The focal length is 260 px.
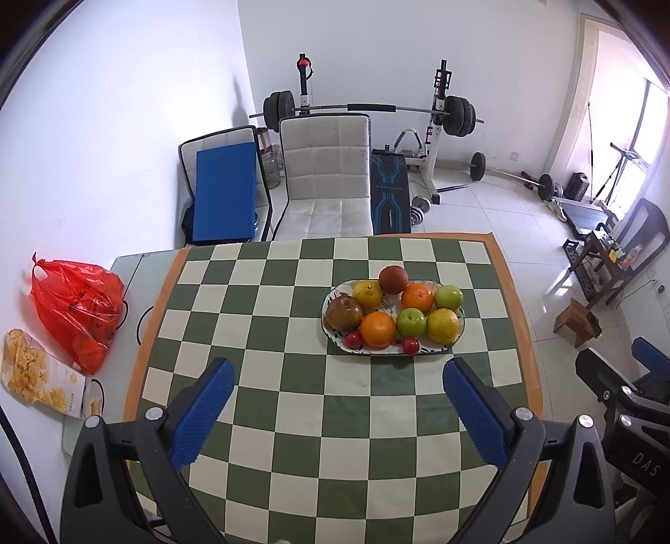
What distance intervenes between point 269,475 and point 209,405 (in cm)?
36.9

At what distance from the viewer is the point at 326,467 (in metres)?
0.337

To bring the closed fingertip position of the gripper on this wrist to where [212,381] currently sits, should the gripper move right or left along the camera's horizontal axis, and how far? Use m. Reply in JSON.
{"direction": "left", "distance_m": 0.050}

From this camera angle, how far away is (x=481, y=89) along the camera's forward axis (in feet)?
4.775

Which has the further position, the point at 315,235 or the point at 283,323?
the point at 315,235

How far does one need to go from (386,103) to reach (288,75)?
2.748ft

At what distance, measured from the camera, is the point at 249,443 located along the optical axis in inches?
14.13

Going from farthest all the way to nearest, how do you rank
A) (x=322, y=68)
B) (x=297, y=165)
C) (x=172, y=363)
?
1. (x=322, y=68)
2. (x=297, y=165)
3. (x=172, y=363)

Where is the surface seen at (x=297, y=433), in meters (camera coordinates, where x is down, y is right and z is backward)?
(0.248, -0.066, -0.373)

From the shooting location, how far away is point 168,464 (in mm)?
45

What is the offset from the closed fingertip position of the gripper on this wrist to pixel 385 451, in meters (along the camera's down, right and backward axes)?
(0.237, 0.078, -0.218)

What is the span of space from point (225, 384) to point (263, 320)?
0.415 m

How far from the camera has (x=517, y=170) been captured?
206.4cm

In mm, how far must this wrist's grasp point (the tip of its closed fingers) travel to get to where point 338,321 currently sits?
305

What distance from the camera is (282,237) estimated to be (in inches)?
41.32

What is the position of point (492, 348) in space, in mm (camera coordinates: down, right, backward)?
(129, 311, -438)

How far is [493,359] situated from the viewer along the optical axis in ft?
1.391

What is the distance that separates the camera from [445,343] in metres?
0.416

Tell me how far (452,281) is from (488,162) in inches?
92.32

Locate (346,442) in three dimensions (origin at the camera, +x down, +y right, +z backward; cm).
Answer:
(25.8, 1.4, -36.2)

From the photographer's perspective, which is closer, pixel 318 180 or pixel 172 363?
pixel 172 363

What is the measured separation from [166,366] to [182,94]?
1.247 metres

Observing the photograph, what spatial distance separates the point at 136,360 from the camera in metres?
0.440

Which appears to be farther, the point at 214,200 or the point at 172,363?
the point at 214,200

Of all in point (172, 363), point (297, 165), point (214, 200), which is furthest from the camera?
point (297, 165)

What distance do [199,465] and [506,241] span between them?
6.826ft

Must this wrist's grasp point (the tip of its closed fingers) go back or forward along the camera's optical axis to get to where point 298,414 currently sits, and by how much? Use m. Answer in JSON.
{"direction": "forward", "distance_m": 0.261}
